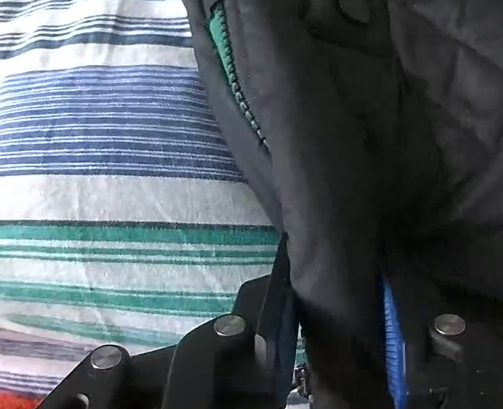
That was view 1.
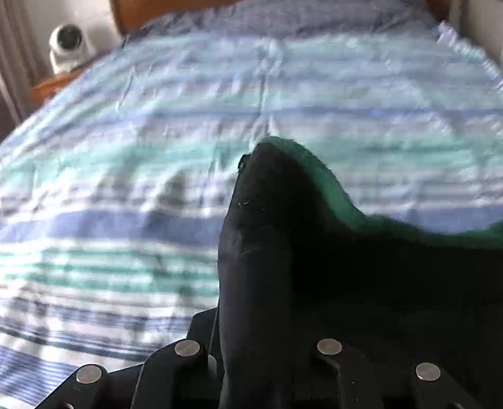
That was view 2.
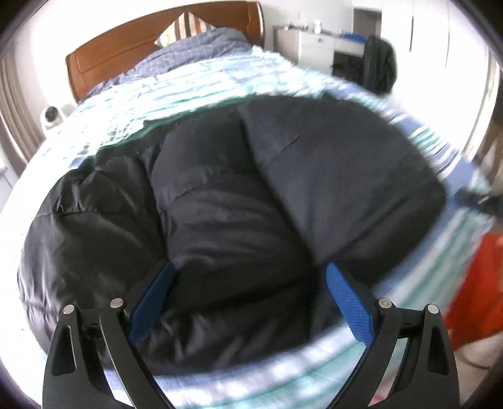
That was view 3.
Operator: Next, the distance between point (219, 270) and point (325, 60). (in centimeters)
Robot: 196.6
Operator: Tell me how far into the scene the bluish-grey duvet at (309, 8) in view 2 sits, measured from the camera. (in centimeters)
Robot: 109.5
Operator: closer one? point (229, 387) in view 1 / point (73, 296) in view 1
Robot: point (229, 387) in view 1
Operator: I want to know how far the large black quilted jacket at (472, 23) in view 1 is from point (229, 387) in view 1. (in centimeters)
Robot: 13.0
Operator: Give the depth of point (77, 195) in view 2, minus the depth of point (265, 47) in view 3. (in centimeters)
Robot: -101.9
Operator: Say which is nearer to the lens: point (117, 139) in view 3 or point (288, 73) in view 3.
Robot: point (117, 139) in view 3
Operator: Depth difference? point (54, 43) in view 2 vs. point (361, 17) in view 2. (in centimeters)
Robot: 31.6
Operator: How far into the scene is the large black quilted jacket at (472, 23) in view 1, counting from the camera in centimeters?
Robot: 11.4
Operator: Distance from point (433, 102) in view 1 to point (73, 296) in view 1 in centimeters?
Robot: 13.1
